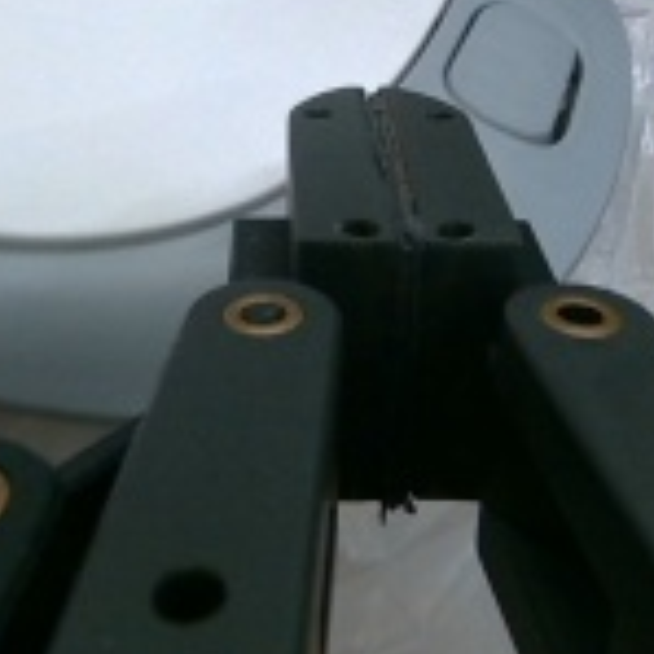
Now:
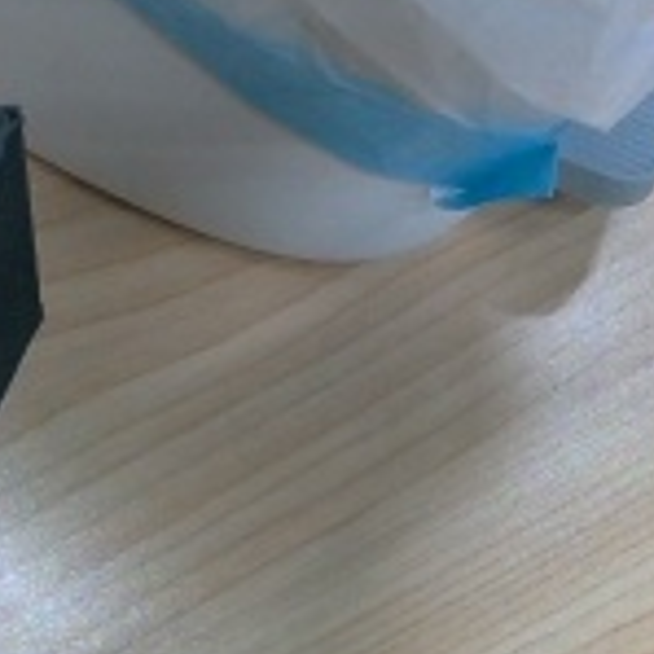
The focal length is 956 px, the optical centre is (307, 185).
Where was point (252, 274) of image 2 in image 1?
out of view
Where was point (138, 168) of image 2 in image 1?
out of view
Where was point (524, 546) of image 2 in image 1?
out of view
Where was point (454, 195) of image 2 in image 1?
out of view
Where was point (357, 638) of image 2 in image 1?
out of view
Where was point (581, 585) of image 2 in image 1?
out of view
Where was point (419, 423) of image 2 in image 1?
out of view
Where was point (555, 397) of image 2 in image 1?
out of view
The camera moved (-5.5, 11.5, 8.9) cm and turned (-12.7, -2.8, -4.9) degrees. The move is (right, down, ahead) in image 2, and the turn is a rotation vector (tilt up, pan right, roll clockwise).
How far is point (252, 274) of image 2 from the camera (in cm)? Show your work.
In image 1: out of view, so can't triangulate
Depth ≈ 21.4 cm
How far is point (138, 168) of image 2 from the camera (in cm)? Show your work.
In image 1: out of view, so can't triangulate
Depth ≈ 20.3 cm
